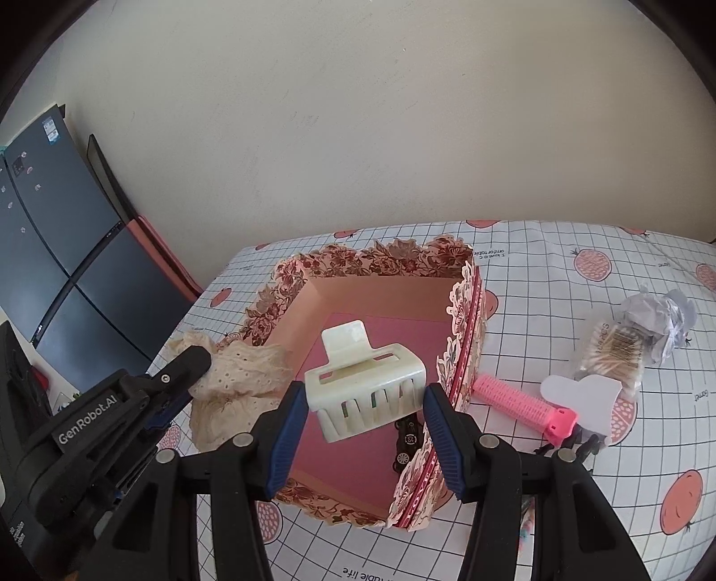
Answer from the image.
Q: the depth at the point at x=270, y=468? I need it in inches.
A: 2.7 inches
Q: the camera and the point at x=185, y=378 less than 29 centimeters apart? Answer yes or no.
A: yes
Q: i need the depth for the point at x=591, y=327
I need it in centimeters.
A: 21.6 centimeters
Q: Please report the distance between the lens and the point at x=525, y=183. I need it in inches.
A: 15.3 inches
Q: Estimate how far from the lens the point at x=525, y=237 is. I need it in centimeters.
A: 36.2 centimeters
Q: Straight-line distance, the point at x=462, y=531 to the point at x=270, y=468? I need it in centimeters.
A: 20.1 centimeters
